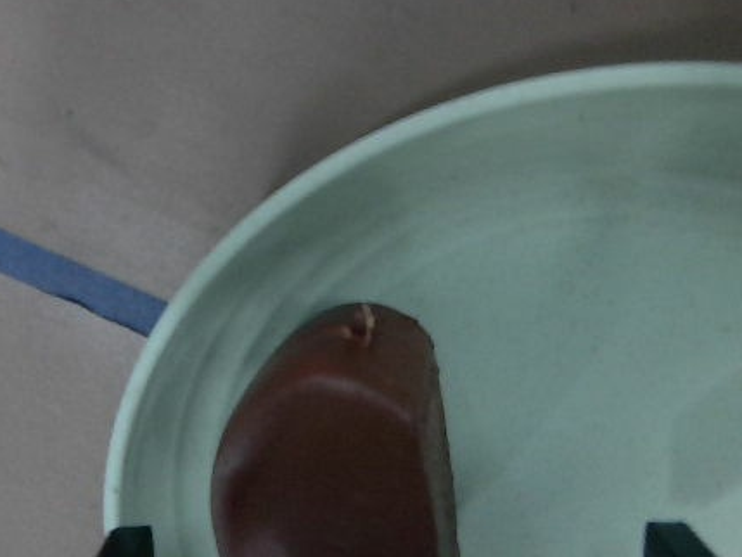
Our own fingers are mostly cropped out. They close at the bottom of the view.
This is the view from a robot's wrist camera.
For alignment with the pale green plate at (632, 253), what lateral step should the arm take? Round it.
right by 4 cm
